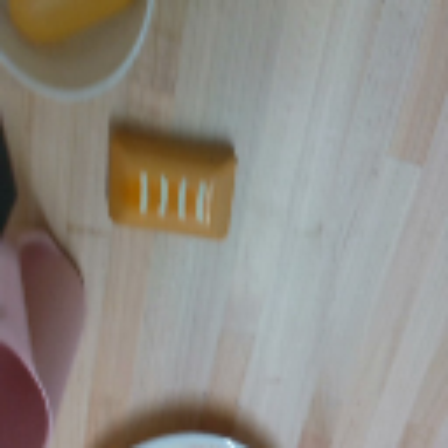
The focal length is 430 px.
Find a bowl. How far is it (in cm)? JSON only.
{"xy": [71, 57], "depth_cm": 29.4}
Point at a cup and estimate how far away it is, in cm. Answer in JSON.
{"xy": [43, 341], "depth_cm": 27.8}
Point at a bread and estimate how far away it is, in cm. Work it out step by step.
Pixel: (173, 180)
Opposite edges: (110, 173), (232, 191)
Span in the image = √((232 − 110)² + (191 − 173)²) = 123 px
True span ≈ 8.9 cm
Distance = focal length × true span ÷ span in the image = 430 × 8.9 ÷ 123 = 31.1 cm
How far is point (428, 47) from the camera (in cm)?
30.4
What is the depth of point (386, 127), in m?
0.321
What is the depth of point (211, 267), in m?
0.353
